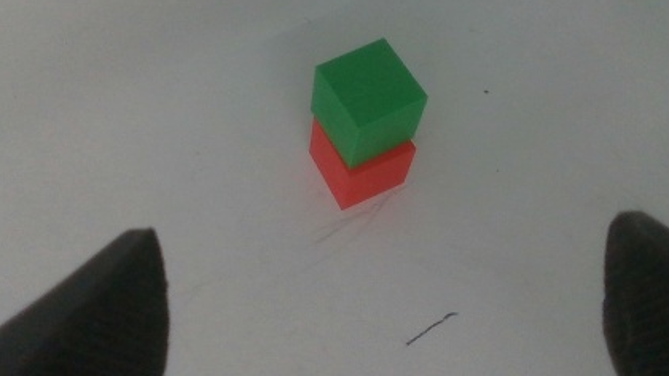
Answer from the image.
1. Determine whether the green cube is narrower than 0.09 metres.
Yep
2. Can you tell how far the green cube is from the camera? Tell me briefly.
Roughly 0.437 metres from the viewpoint.
